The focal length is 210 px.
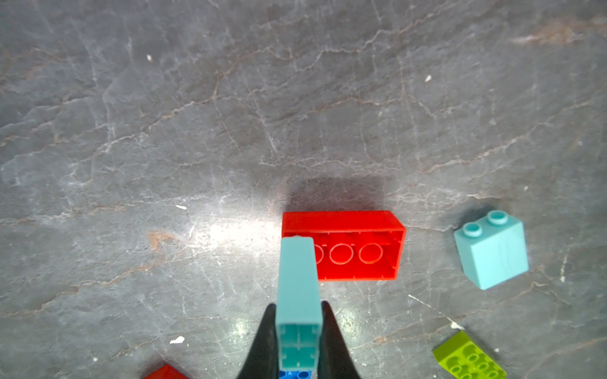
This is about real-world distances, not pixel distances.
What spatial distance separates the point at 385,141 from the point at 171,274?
0.155 meters

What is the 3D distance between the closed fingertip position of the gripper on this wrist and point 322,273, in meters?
0.025

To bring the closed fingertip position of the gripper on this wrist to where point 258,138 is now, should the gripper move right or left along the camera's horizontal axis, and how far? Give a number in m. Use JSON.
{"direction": "left", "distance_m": 0.022}

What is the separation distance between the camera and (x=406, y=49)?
0.105 m

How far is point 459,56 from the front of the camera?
107 mm

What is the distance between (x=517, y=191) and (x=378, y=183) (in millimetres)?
94

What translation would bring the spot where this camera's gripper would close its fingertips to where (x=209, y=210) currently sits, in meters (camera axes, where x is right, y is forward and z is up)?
(-0.053, 0.031, 0.038)

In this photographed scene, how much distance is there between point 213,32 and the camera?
9.7 centimetres

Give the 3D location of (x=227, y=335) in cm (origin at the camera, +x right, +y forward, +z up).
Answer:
(-5.3, 16.1, -10.4)

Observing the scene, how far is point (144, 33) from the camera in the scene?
96 mm

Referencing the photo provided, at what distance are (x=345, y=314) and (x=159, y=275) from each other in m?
0.134

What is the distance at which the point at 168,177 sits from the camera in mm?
118

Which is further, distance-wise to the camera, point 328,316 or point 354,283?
point 354,283

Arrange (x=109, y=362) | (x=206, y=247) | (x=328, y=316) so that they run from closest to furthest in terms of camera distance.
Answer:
(x=328, y=316) < (x=206, y=247) < (x=109, y=362)

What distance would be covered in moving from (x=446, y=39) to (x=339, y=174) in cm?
8.0

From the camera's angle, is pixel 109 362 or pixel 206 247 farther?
pixel 109 362

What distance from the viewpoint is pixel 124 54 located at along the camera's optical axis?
98 mm

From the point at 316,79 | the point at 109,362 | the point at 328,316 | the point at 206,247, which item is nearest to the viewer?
the point at 328,316

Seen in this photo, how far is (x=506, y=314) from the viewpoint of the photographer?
0.568 ft

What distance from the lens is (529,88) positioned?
11.5 centimetres

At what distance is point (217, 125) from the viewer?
11.1 centimetres

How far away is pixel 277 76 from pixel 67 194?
13.1 centimetres

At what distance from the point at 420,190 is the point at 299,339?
0.107m

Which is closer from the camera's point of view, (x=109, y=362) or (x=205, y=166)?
(x=205, y=166)

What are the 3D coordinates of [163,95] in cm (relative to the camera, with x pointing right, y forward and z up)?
(-6.6, 10.5, 4.3)

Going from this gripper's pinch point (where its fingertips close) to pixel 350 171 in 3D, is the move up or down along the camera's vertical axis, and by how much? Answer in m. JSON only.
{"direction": "up", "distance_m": 0.060}

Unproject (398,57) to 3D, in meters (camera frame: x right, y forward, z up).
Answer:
(0.050, 0.106, 0.061)
